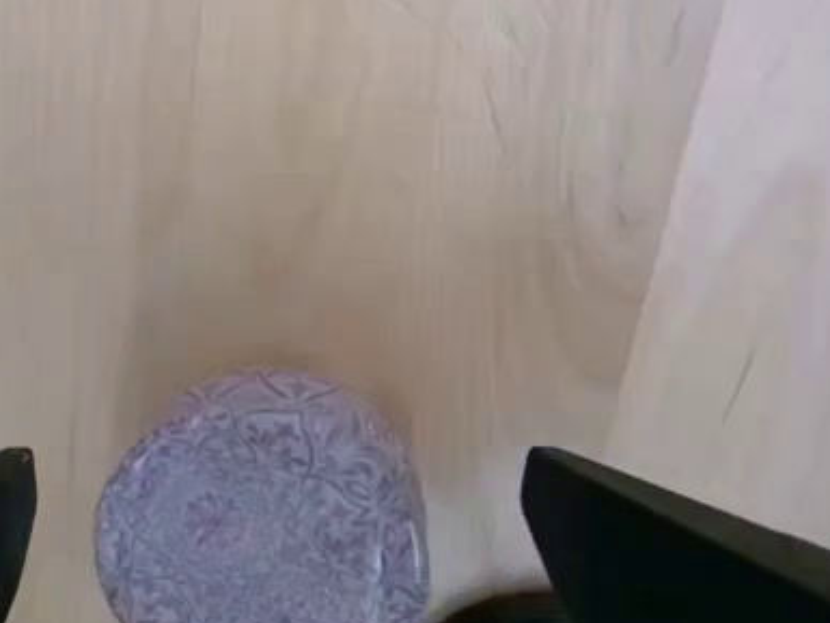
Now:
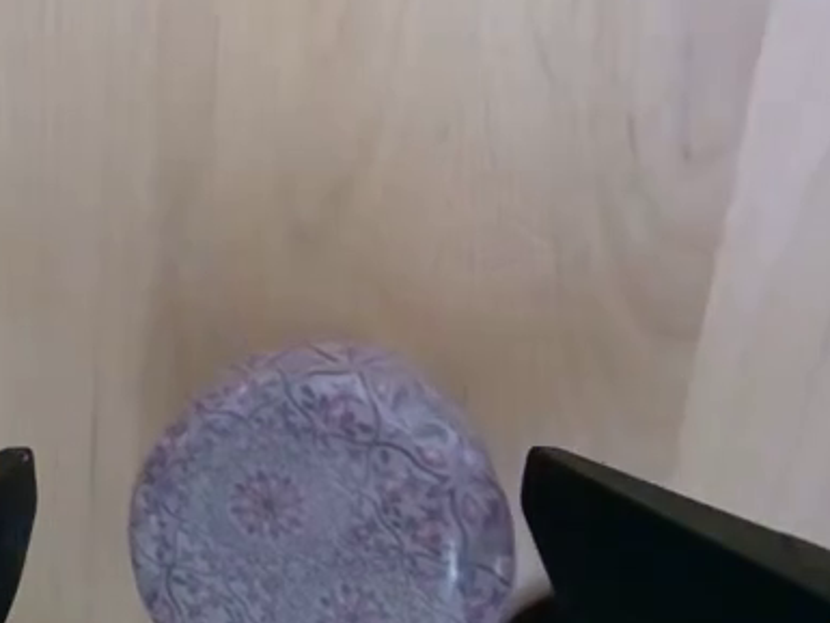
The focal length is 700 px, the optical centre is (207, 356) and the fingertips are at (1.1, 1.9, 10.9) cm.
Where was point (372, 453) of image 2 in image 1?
[305, 484]
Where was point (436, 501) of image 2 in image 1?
[360, 528]
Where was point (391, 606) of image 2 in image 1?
[318, 615]
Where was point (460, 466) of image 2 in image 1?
[382, 499]
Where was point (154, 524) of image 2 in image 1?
[114, 532]
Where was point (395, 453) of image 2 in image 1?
[326, 486]
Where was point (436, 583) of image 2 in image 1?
[358, 598]
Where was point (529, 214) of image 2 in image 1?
[476, 264]
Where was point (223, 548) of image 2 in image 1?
[174, 556]
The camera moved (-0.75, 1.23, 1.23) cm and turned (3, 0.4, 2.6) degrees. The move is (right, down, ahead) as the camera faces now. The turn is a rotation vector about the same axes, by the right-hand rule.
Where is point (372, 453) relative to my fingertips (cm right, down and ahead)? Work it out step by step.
Match in image 1: (305, 484)
Lens distortion: small
Corrected for the turn = (305, 484) rotated by (-3, -0.4, -2.6) degrees = (308, 518)
Parallax in y = 518 - 453 = 65 px
Pixels from centre = 518 - 356 = 162 px
Depth = (focal length * move down - pixels from centre * move ahead) / parallax = (700 * 1.23 - 162 * 1.23) / 65 = (861 - 199.26) / 65 = 661.74 / 65 = 10.2 cm
Right of the camera = (x - centre x) * depth / focal length = (372 - 207) * 10.2 / 700 = 2.4 cm
Down from the camera = (y - centre y) * depth / focal length = (453 - 356) * 10.2 / 700 = 1.4 cm
From the fingertips = (right, down, depth) - fingertips = (2.4, 1.4, 10.2) - (1.1, 1.9, 10.9) = (1.3, -0.5, -0.7) cm
Is that point where the fingertips would close? yes
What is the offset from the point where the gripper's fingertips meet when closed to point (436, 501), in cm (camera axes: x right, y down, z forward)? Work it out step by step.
Match in image 1: (360, 528)
Lens distortion: small
Corrected for the turn = (360, 528) rotated by (-3, -0.4, -2.6) degrees = (366, 560)
Parallax in x = 366 - 436 = -70 px
Pixels from centre = 366 - 207 = 159 px
Depth = (focal length * move right - pixels from centre * move ahead) / parallax = (700 * (-0.75) - 159 * 1.23) / (-70) = (-525 - 195.57) / (-70) = -720.57 / (-70) = 10.3 cm
Right of the camera = (x - centre x) * depth / focal length = (436 - 207) * 10.3 / 700 = 3.4 cm
Down from the camera = (y - centre y) * depth / focal length = (501 - 356) * 10.3 / 700 = 2.1 cm
From the fingertips = (right, down, depth) - fingertips = (3.4, 2.1, 10.3) - (1.1, 1.9, 10.9) = (2.3, 0.2, -0.6) cm
Is that point where the fingertips would close? maybe
